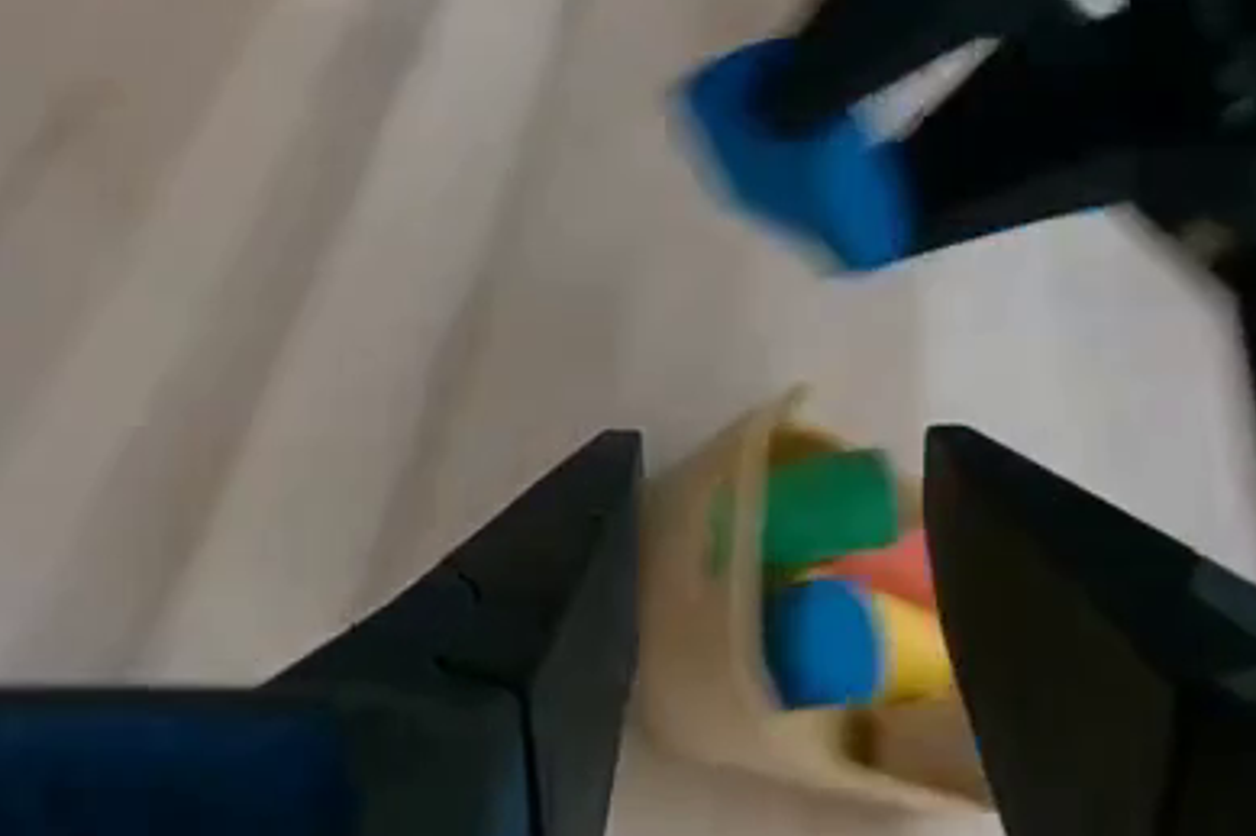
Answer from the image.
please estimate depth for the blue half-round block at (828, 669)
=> 251 mm
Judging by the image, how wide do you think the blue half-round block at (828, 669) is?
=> 28 mm
